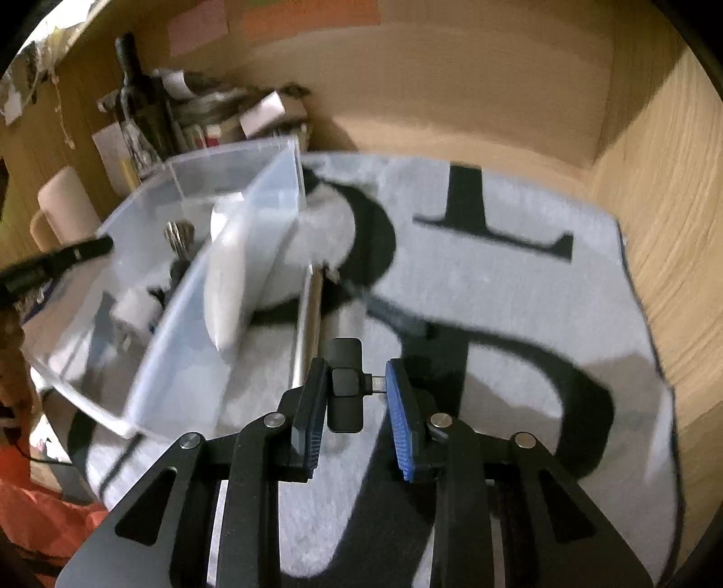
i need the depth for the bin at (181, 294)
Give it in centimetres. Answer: Approximately 11.3 centimetres
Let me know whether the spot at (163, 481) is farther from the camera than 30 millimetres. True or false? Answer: True
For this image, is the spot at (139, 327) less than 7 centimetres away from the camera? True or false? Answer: False
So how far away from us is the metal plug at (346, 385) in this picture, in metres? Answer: Approximately 0.114 metres
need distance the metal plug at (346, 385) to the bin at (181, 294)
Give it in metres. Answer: Approximately 0.087 metres
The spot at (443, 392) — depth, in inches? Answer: Approximately 5.9 inches
